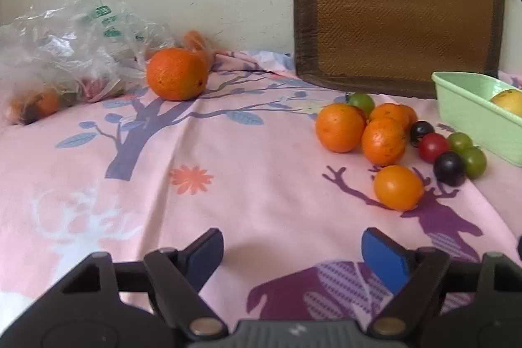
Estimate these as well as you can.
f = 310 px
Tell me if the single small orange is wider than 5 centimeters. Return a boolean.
False
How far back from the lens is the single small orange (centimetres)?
19.6 centimeters.
